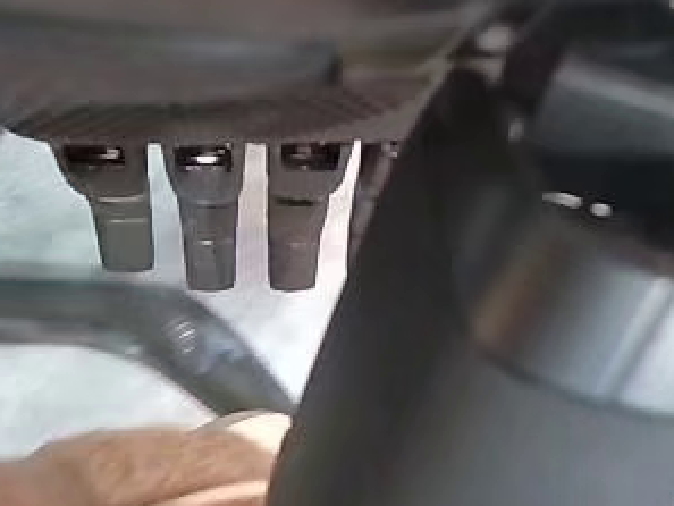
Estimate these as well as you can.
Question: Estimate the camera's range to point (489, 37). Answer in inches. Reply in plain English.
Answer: Point (489, 37) appears at a camera distance of 2.3 in.

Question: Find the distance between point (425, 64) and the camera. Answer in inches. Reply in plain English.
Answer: The camera sees point (425, 64) at a depth of 2.5 in.

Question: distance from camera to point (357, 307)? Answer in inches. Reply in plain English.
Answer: The range from the camera to point (357, 307) is 2.6 in.

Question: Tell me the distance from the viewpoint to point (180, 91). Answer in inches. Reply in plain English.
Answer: The distance between the camera and point (180, 91) comes out to 2.7 in.

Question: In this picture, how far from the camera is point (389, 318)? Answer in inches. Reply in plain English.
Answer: Along the camera's viewing axis, point (389, 318) is 2.3 in out.

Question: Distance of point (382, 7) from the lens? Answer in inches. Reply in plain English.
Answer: Looking through the camera, point (382, 7) is about 2.2 in away.

